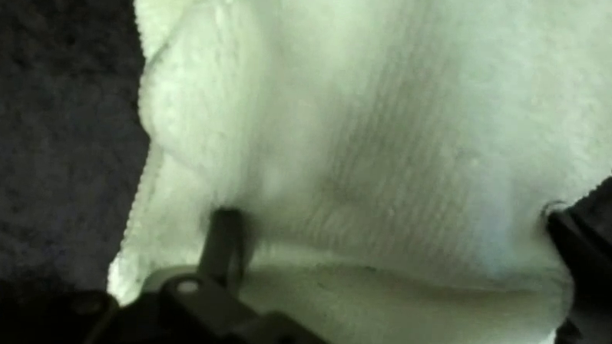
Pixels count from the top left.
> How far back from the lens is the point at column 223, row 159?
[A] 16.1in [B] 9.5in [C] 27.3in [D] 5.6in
[D] 5.6in
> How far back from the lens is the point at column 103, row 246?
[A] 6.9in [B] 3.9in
[A] 6.9in
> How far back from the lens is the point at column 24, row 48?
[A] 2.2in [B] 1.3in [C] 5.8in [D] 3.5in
[C] 5.8in
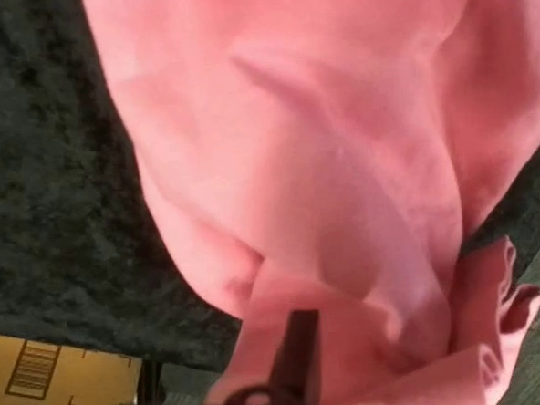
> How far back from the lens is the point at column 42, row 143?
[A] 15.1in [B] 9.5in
[B] 9.5in
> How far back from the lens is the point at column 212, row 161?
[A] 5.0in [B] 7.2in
[B] 7.2in
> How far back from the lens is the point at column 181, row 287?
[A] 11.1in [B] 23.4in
[A] 11.1in
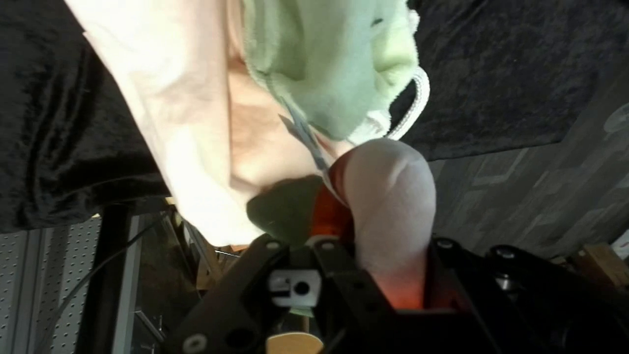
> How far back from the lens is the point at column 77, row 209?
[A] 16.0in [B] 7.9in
[A] 16.0in
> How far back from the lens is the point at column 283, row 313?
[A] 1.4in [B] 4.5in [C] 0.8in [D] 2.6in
[B] 4.5in
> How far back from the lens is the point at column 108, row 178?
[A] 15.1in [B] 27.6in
[A] 15.1in
